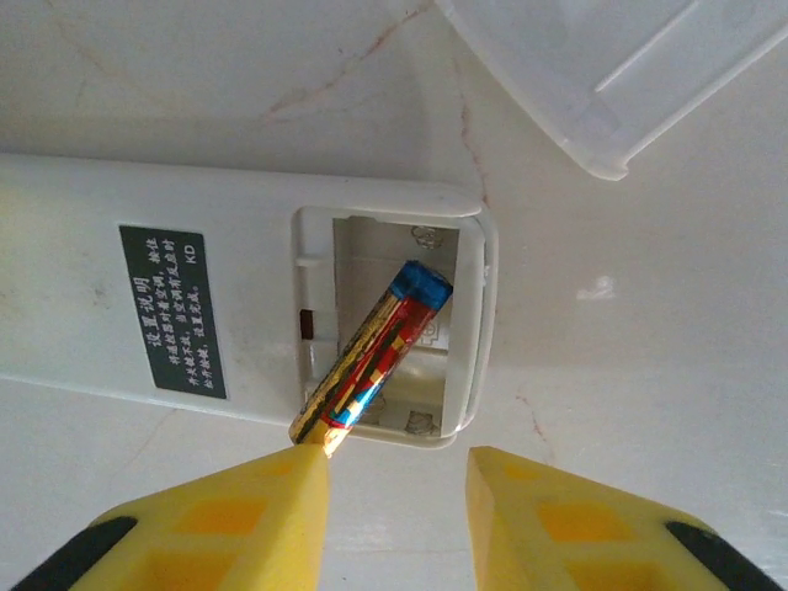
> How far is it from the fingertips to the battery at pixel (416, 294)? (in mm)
about 34 mm
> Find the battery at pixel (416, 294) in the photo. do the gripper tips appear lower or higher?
lower
